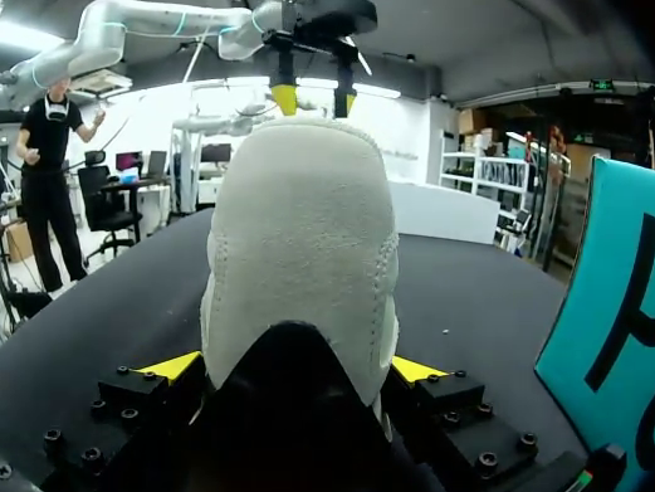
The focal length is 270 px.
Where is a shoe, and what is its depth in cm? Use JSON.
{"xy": [299, 246], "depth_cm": 7.5}
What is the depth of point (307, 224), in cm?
7.5
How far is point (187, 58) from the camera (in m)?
3.491
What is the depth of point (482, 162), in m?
3.078
